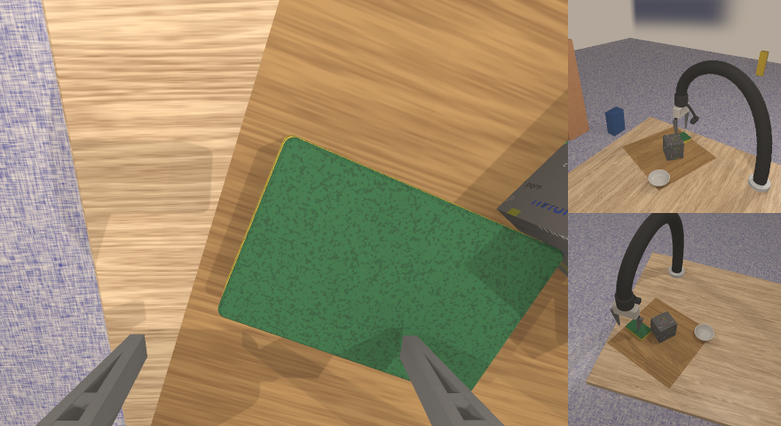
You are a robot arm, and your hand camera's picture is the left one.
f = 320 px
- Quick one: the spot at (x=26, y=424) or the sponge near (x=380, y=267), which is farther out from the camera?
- the spot at (x=26, y=424)
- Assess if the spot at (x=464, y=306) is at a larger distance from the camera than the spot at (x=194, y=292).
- no
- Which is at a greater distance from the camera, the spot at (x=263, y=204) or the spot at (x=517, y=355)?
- the spot at (x=517, y=355)
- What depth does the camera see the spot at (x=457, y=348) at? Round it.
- 5 inches
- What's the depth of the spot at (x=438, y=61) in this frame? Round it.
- 5 inches
